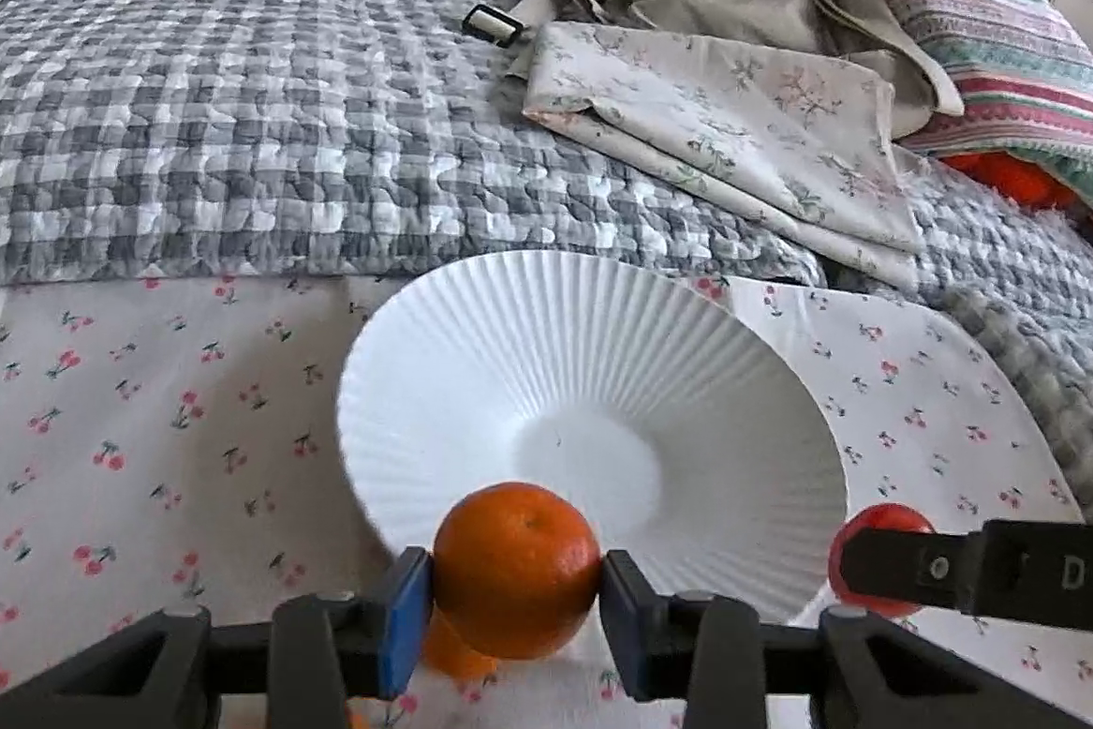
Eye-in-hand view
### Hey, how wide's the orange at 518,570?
about 3.7cm

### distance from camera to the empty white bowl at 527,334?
about 32.6cm

